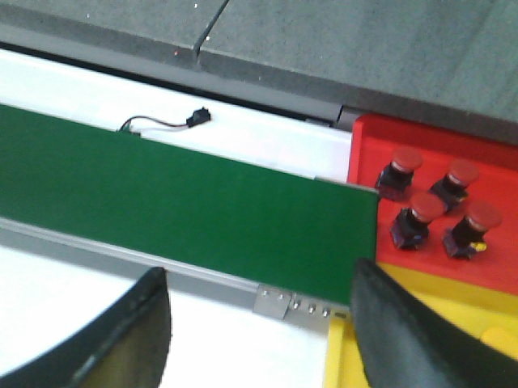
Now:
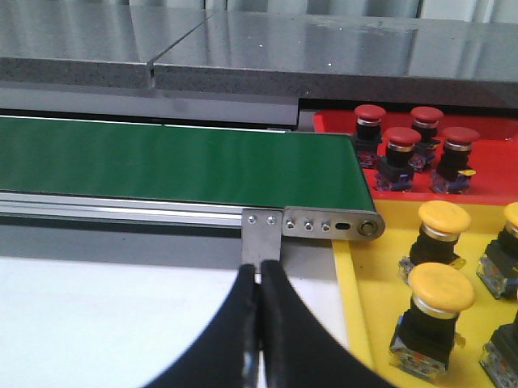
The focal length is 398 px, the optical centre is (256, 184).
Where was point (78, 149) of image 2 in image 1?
[124, 179]
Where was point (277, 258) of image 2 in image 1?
[281, 315]
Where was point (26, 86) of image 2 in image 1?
[74, 41]
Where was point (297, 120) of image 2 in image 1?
[338, 116]
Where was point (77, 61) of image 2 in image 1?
[125, 31]
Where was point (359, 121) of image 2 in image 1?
[394, 164]
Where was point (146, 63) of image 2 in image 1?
[192, 46]
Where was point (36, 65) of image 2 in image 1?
[85, 28]
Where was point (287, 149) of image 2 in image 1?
[312, 204]
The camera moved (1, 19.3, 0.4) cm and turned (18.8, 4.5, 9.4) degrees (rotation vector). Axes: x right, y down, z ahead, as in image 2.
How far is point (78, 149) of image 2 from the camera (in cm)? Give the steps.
Same point in image 1: (124, 179)
Lens distortion: small
Without the rotation = (124, 179) rotated by (-18.8, -4.5, -9.4) degrees = (91, 343)
Shift in y = 343 - 149 = 194 px
Pixels from centre = 343 - 184 = 159 px
Depth = (focal length × move down - pixels from centre × move ahead) / shift = (398 × 19.3 - 159 × 0.4) / 194 = (7681.4 - 63.6) / 194 = 7617.8 / 194 = 39.3 cm
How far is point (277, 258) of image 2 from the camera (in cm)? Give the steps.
Same point in image 1: (281, 315)
Lens distortion: small
Without the rotation = (281, 315) rotated by (-18.8, -4.5, -9.4) degrees = (288, 478)
Shift in y = 478 - 258 = 220 px
Pixels from centre = 478 - 184 = 294 px
Depth = (focal length × move down - pixels from centre × move ahead) / shift = (398 × 19.3 - 294 × 0.4) / 220 = (7681.4 - 117.6) / 220 = 7563.8 / 220 = 34.4 cm
